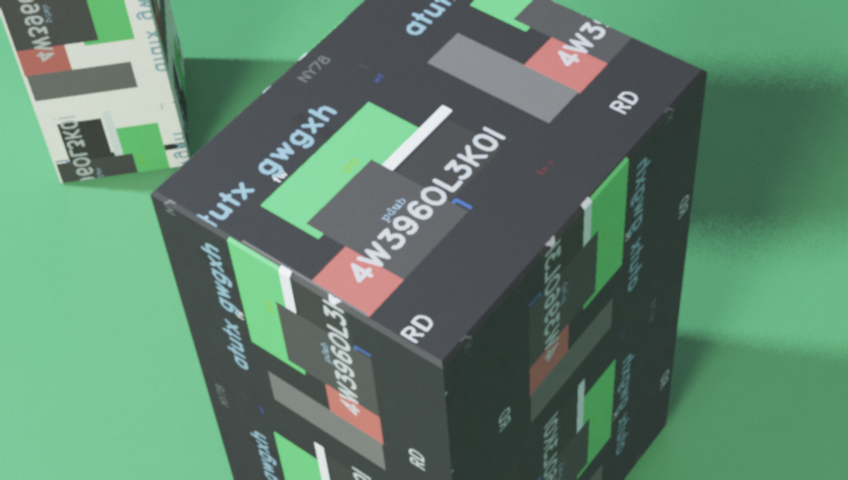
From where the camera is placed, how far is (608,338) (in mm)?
318

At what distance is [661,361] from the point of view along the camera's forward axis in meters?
0.357

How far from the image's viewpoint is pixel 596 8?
19.05 inches

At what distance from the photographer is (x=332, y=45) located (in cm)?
30.2

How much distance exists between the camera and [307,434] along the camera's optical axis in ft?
1.019

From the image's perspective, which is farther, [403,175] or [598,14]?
[598,14]

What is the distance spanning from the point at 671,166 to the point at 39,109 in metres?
0.198

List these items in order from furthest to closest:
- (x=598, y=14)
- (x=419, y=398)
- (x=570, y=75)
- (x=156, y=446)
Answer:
(x=598, y=14)
(x=156, y=446)
(x=570, y=75)
(x=419, y=398)

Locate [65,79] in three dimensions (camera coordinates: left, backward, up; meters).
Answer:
(0.096, -0.419, 0.043)

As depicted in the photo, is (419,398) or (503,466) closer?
(419,398)

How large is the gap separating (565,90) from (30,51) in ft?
0.580

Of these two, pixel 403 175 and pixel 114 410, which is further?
pixel 114 410

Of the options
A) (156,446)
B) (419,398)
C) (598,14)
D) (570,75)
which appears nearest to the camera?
(419,398)

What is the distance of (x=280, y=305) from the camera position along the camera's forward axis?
0.910ft

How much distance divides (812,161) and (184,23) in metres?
0.196

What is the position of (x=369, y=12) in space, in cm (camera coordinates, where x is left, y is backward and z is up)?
(1.1, -30.7, 4.4)

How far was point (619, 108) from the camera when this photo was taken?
0.287 metres

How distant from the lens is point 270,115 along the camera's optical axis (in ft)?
0.954

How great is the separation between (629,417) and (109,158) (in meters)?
0.173

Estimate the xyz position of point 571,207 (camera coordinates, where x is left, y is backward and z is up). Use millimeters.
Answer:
(-26, -273, 6)

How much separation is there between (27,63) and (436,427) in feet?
0.639

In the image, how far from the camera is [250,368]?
12.06 inches

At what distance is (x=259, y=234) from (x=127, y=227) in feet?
0.572
